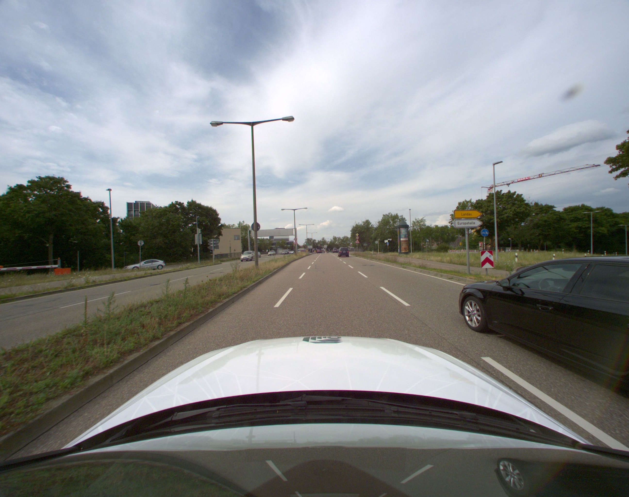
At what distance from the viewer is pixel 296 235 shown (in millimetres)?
60568

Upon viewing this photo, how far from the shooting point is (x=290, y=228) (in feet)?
200

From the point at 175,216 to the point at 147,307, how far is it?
4209 centimetres

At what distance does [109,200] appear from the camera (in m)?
23.3

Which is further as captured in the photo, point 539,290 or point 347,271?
point 347,271

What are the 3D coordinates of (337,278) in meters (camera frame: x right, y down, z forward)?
(0.90, 1.56, 11.68)

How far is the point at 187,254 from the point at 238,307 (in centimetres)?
4383

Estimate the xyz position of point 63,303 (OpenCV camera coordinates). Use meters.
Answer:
(-9.26, 2.01, 8.55)

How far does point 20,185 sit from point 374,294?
40078 millimetres

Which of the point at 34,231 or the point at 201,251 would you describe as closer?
the point at 34,231

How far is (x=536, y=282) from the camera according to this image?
306 cm

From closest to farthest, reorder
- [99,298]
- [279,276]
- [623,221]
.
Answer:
[99,298] < [279,276] < [623,221]

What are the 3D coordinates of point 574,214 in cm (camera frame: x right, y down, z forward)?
(7851, -987, 7227)

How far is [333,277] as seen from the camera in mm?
12339

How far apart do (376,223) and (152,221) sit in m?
60.0

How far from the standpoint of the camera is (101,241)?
39639 mm

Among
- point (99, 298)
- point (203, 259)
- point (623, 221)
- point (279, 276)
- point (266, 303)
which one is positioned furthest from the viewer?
point (623, 221)

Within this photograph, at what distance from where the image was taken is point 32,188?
2709 centimetres

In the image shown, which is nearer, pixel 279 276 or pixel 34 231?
pixel 279 276

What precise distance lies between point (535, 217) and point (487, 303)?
78.7 metres

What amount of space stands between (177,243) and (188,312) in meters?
42.1

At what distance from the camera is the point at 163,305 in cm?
548

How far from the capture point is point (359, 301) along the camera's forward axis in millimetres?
6698
